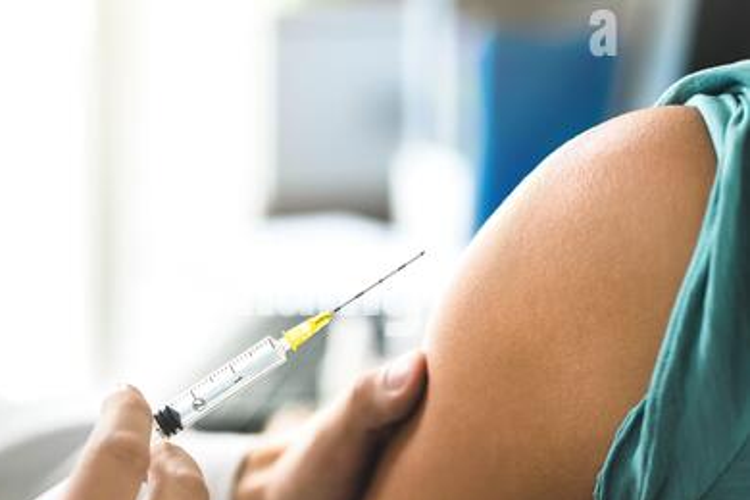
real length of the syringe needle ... 3 centimeters.
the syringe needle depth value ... 39 centimeters.
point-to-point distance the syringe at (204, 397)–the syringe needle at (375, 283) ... 6 centimeters.
